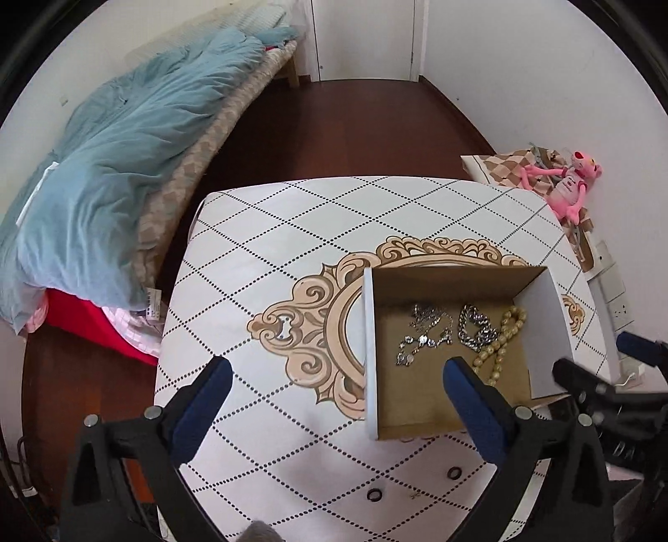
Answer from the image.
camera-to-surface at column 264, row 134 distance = 48.8 inches.
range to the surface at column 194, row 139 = 16.9 inches.
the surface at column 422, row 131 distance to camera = 46.8 inches.
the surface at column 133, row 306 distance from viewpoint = 11.1 inches.
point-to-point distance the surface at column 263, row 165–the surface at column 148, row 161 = 33.9 inches.
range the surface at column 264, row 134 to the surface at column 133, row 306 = 51.4 inches.
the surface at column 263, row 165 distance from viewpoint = 42.7 inches.
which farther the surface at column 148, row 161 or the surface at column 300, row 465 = The surface at column 148, row 161.
